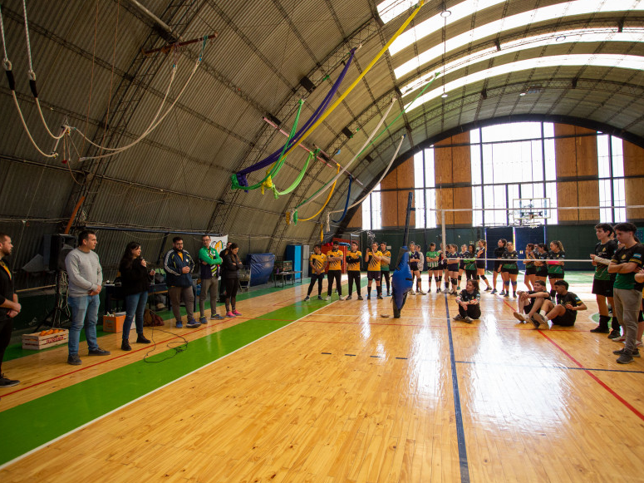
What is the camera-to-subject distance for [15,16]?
5.89 meters

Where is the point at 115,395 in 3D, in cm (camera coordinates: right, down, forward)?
(-203, 151, 341)

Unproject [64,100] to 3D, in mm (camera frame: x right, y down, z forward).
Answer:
(-5328, -2929, 7181)

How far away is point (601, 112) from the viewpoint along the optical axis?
1853 centimetres

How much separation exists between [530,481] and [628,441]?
1.02 m

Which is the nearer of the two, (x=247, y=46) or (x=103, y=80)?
(x=103, y=80)

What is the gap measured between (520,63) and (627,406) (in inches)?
688

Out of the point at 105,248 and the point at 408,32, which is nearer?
the point at 105,248

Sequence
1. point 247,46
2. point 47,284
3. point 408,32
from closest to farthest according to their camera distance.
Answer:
point 47,284, point 247,46, point 408,32

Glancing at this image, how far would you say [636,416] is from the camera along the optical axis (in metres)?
2.73

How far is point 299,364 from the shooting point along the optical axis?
4232 millimetres

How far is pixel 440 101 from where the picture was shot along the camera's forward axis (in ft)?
58.5

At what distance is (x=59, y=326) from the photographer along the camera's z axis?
658 cm

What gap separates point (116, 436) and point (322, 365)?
2.19 meters

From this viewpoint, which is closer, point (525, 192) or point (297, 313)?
point (297, 313)

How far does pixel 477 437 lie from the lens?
2485mm

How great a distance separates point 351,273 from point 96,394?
6.92 metres

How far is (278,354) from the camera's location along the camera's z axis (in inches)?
183

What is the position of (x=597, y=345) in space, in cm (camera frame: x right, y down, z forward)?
(391, 147, 477)

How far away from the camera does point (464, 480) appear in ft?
6.65

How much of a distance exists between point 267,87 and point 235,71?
4.66 ft

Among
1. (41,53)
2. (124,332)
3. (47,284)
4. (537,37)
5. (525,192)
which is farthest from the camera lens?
(525,192)

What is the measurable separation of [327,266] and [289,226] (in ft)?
27.0
